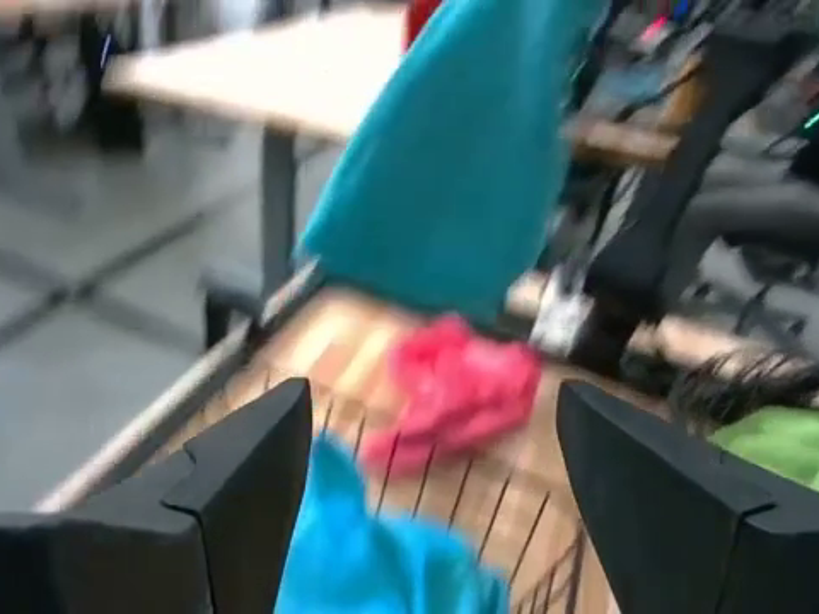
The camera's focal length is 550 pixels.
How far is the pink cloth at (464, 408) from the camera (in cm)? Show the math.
Physical span ≈ 12.7 cm
Endpoints: (402, 388), (517, 425)
Apparent span = √((517 - 402)² + (425 - 388)²) = 121 px
Depth = focal length × physical span / apparent span = 550 × 12.7 / 121 = 57.7 cm
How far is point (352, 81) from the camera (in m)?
1.747
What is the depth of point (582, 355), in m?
0.685
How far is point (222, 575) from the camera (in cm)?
6.2
